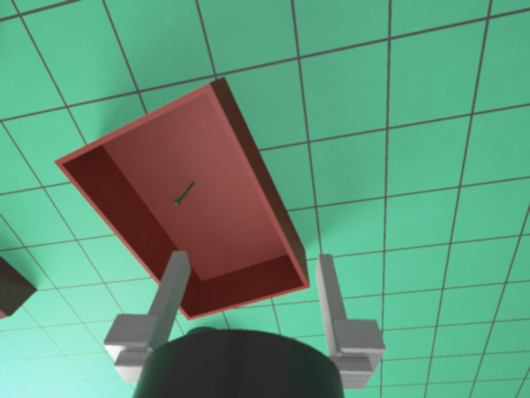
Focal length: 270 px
Tell me the sideways offset of the tray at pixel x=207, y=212 relative to the end effector. Answer in cm. Reply in plain English.
The off-center distance of the tray from the gripper centerline is 4.6cm to the left.
Sighting down the gripper, is the bolt within 3cm of that line?
No
Going 17cm along the direction the fingers point: short of the spot at pixel x=407, y=192 still?
No
